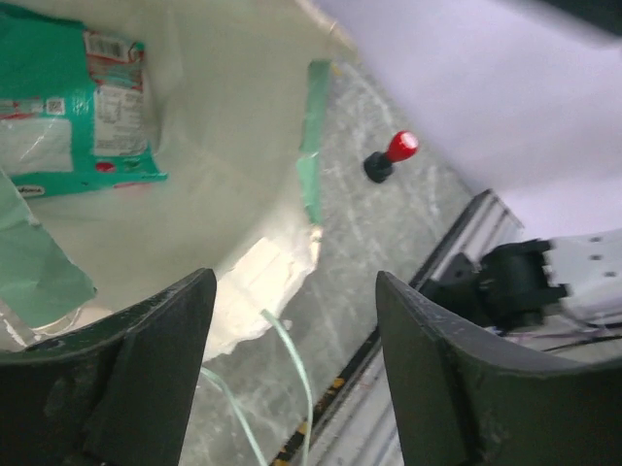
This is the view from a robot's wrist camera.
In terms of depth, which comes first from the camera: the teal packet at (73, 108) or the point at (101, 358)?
The point at (101, 358).
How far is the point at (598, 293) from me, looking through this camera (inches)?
13.6 in.
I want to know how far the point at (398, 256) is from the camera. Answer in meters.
0.493 m.
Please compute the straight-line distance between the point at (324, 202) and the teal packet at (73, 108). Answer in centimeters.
27.2 cm.
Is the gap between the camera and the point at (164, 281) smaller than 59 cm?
Yes.
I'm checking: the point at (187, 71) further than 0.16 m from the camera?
Yes.
